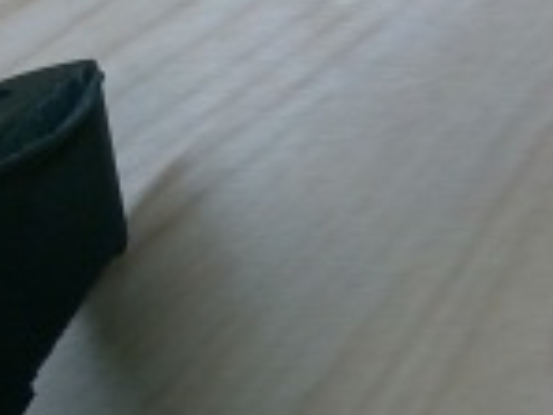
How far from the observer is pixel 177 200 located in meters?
0.10

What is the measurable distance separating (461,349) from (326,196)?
0.078 ft

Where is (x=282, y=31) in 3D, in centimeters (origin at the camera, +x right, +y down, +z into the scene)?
(0.1, -2.3, 10.6)

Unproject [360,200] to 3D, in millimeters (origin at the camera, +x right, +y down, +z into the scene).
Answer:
(10, -1, 97)

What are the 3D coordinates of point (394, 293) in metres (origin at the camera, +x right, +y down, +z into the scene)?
(0.014, 0.010, 0.094)

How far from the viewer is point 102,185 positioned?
8.6 centimetres

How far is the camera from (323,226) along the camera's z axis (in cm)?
9.8

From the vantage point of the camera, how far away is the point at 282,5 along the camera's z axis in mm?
107

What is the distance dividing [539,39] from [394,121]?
22 mm

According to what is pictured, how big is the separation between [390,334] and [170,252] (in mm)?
28

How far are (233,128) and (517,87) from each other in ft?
0.12

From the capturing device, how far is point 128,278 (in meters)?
0.10

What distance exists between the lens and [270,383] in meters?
0.09

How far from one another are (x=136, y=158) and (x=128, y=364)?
0.080 ft

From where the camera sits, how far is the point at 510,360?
8.9cm

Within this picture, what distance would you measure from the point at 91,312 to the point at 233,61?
1.34 inches

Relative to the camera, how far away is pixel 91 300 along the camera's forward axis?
10.1 cm

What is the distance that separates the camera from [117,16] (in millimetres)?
111
